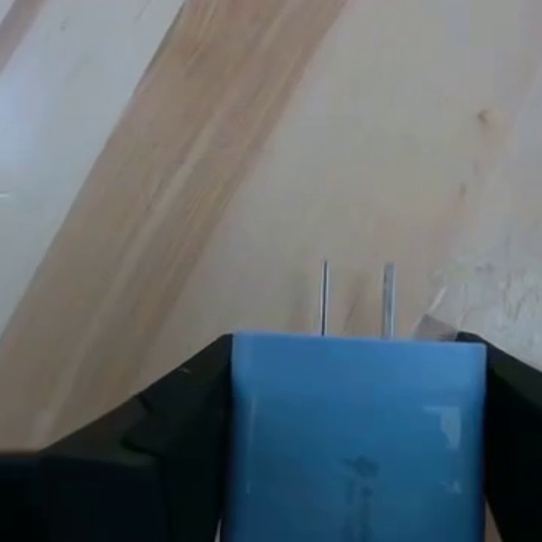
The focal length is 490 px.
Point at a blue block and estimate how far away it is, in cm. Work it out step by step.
Pixel: (357, 429)
Edge pixels: (232, 437), (482, 441)
Size in pixels = √((482 - 232)² + (441 - 437)²) = 250 px
Actual size ≈ 4.2 cm
Distance from the camera = focal length · actual size / size in pixels = 490 · 4.2 / 250 = 8.2 cm
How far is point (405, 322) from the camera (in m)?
0.110
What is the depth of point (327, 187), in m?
0.115
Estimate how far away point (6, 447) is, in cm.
11.0
